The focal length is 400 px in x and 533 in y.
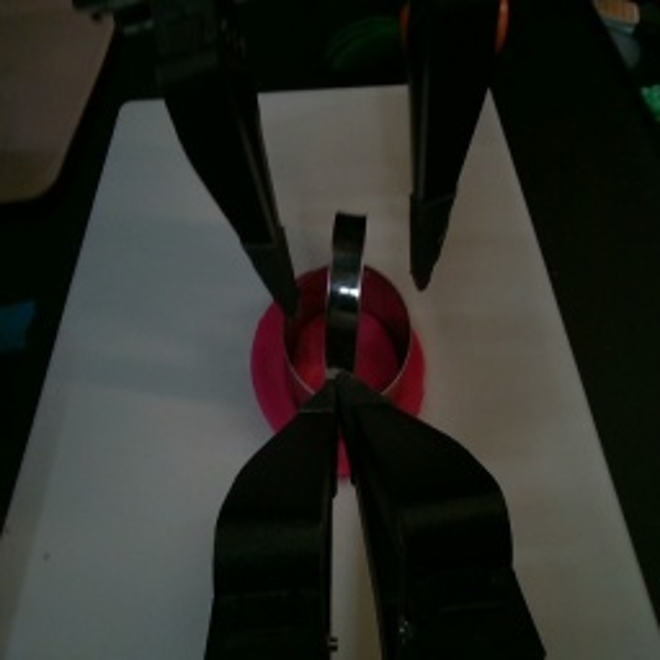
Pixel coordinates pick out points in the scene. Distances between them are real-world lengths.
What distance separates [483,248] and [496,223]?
18mm

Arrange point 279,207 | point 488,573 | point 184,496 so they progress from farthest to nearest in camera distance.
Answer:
1. point 279,207
2. point 184,496
3. point 488,573

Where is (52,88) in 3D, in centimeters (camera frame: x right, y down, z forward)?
(-20.8, -13.7, 29.6)

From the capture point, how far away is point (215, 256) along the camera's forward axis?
0.232 m

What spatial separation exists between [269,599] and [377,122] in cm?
25.2

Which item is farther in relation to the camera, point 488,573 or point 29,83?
point 29,83

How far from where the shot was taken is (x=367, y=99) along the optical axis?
0.282 meters

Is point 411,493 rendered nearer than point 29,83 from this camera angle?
Yes

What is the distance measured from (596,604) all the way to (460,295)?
12.0 cm

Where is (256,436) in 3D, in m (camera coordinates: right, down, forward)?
(-0.036, 0.036, 0.190)

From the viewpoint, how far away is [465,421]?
0.192m

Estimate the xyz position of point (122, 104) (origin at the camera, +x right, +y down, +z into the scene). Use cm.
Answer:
(-15.2, -12.5, 28.8)

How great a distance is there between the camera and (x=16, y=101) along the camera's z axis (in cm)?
29.0

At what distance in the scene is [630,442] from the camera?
18.7 cm

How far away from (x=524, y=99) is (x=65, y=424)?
1.053 ft

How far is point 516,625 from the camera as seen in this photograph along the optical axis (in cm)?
6.5

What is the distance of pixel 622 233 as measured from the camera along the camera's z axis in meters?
0.234

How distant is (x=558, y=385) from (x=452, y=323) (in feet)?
0.184

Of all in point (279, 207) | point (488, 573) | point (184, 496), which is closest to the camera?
point (488, 573)

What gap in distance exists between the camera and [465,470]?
0.261ft

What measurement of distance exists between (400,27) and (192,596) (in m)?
0.286

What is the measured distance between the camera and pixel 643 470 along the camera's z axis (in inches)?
7.14

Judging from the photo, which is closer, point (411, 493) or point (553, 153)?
point (411, 493)
